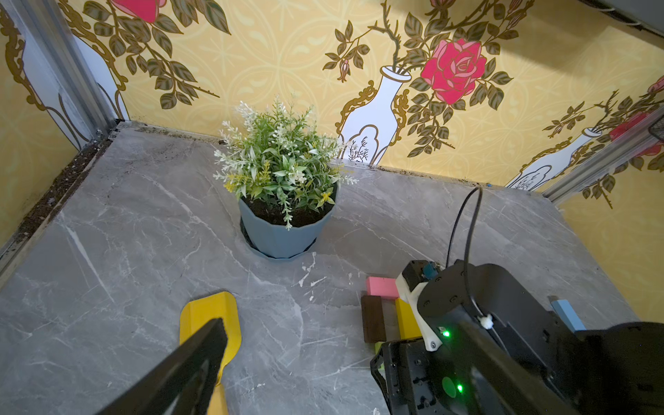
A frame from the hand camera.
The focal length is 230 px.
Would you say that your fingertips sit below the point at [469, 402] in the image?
No.
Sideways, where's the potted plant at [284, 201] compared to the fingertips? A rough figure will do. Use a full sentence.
The arm's lateral step to align the jaws with the potted plant at [284, 201] is 5 cm left.
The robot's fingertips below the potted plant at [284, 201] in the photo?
Yes.
